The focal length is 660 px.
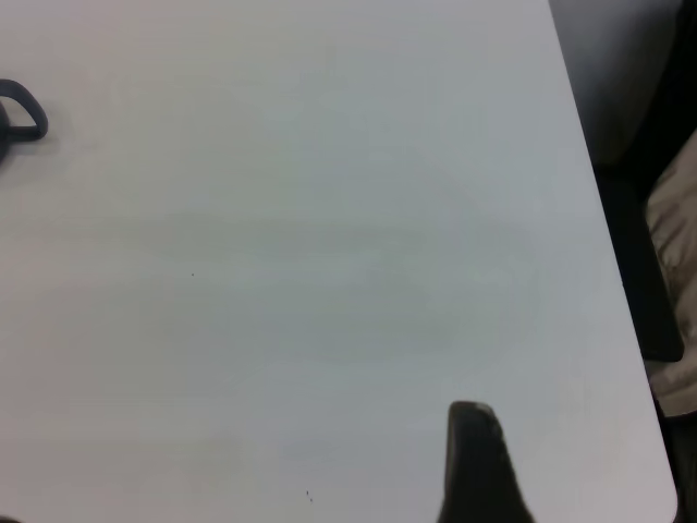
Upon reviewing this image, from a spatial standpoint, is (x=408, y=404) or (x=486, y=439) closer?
(x=486, y=439)

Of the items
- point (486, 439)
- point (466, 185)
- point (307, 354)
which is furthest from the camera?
point (466, 185)

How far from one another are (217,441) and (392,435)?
12.2cm

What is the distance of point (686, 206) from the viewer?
97.8 cm

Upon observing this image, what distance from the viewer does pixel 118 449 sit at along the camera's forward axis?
0.45 meters

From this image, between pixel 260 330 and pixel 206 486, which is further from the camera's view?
pixel 260 330

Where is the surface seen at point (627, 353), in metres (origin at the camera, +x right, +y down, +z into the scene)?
(0.219, 0.067, 0.513)

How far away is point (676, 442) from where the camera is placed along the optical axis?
920mm

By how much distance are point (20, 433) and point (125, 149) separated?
250 millimetres

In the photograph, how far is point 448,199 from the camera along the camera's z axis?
0.57m

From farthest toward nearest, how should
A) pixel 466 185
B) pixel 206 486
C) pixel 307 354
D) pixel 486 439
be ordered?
pixel 466 185 → pixel 307 354 → pixel 206 486 → pixel 486 439

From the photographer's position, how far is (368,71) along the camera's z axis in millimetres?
644

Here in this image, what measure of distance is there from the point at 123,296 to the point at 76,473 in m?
0.13

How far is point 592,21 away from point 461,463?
1106mm

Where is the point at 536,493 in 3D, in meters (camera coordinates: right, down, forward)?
(0.132, 0.154, 0.456)

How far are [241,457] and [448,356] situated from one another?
168 millimetres

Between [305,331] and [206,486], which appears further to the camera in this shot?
[305,331]

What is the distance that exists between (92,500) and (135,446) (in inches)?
1.65

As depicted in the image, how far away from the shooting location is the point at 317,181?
22.63 inches

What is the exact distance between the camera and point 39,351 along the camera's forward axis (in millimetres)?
484

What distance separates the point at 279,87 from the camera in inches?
24.65

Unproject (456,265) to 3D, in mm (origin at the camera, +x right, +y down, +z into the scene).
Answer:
(94, -1, 542)

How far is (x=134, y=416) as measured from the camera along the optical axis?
0.47 meters
